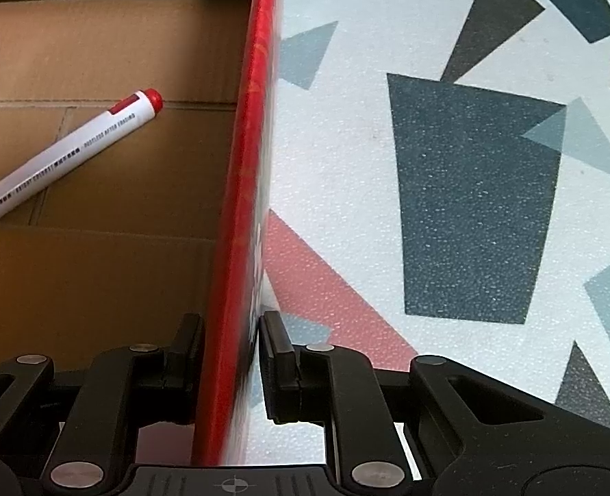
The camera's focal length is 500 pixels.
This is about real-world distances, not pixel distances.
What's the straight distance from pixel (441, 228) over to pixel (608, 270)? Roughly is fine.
about 10 cm
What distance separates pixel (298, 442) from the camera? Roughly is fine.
about 18 cm
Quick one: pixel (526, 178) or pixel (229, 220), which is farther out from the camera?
pixel (526, 178)
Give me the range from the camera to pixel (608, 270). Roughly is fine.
about 25 cm
